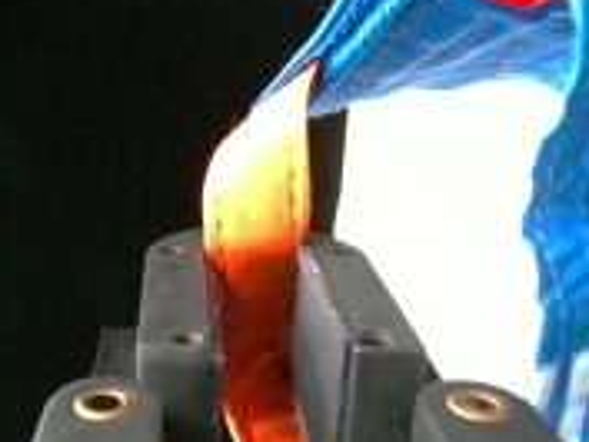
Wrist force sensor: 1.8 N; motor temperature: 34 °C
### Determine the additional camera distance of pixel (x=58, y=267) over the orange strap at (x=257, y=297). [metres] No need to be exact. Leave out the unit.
1.2

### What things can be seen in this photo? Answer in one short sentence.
There is a blue fabric item, an orange strap and a dark grey gripper, with black and bright white areas behind them.

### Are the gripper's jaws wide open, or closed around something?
Closed around something

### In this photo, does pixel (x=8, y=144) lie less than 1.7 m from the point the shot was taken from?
Yes

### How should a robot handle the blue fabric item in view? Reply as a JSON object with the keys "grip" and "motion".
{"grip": "firm pinch on the cloth", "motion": "slow and smooth, to avoid snagging or tearing it"}

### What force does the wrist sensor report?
The wrist sensor reports a force of 1.8 N.

